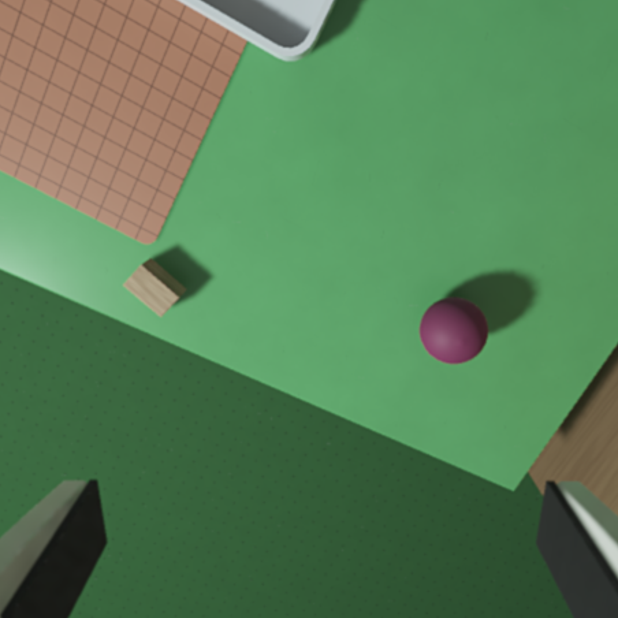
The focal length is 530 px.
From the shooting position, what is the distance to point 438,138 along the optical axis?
41.8cm

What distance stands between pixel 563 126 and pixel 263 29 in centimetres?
24.6

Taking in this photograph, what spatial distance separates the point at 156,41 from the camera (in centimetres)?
39.9

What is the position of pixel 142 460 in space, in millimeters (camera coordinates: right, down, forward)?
(-494, 450, 1585)

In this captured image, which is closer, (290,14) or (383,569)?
(290,14)

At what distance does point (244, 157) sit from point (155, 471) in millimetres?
1381

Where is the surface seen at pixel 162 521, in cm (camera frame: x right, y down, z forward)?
(-45.6, 66.1, 165.3)

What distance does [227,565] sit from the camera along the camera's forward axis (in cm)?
170.1

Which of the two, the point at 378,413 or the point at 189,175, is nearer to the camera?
the point at 189,175

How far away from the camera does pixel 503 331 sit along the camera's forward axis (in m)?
0.467

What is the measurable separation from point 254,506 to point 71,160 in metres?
1.404

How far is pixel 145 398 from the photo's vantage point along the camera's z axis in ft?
4.992

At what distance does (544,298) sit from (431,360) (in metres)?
0.113

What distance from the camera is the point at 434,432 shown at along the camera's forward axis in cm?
50.0

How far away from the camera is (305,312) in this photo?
46.6 cm

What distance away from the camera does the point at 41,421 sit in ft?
5.092
